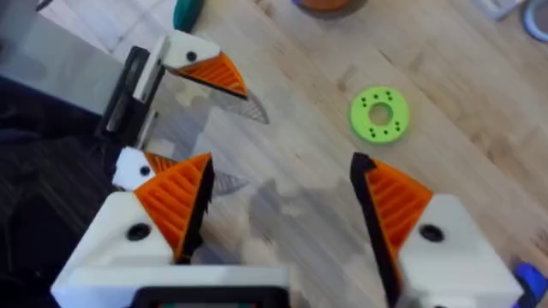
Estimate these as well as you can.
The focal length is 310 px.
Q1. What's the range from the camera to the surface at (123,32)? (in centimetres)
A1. approx. 51.5cm

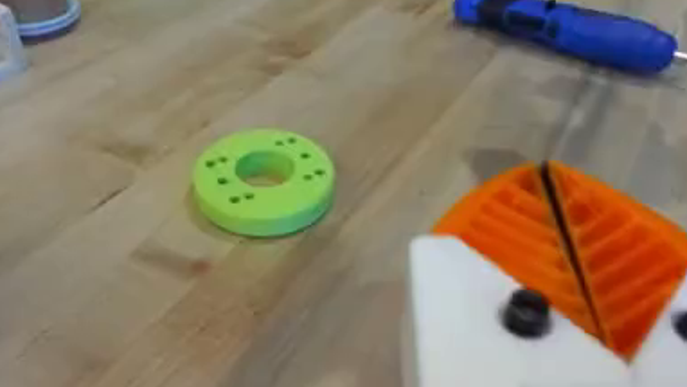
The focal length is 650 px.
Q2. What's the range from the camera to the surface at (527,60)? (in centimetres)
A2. approx. 58.5cm

